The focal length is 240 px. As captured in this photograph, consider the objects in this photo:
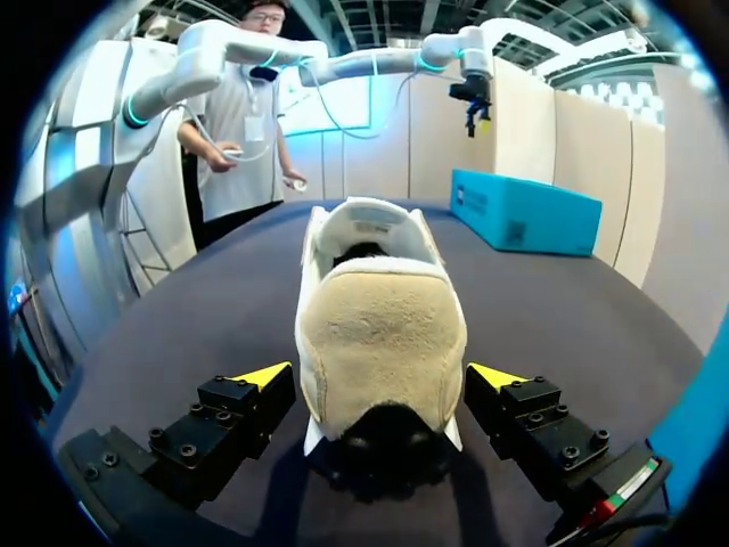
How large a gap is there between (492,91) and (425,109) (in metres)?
0.565

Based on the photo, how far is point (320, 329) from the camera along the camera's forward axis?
0.073m

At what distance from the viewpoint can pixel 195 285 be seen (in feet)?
0.987

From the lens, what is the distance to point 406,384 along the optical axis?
0.224 ft

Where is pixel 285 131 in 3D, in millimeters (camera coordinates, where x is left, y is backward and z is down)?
(763, -1553, -1196)

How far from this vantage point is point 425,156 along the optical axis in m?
1.712

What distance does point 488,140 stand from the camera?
1.392 metres

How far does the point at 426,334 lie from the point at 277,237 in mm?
508

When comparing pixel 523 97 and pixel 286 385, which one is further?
pixel 523 97

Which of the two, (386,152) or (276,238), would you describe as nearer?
(276,238)

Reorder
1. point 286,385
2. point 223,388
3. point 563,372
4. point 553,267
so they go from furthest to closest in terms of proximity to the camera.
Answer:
point 553,267 → point 563,372 → point 286,385 → point 223,388

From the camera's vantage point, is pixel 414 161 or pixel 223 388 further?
pixel 414 161

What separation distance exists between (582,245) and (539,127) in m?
1.725

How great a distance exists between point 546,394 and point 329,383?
7.4 centimetres

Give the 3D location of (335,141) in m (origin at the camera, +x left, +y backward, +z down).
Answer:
(0.365, -1.706, -1.132)

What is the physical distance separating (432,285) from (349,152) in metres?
2.027

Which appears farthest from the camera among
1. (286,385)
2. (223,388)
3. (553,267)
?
(553,267)

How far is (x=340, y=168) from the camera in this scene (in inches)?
72.12

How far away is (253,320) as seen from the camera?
234 mm

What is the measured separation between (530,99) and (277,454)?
7.487 ft

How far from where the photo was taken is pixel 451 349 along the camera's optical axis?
7.1cm

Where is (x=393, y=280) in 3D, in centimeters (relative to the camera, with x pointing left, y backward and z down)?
(-0.4, -6.6, 0.0)

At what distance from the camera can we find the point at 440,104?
4.743ft
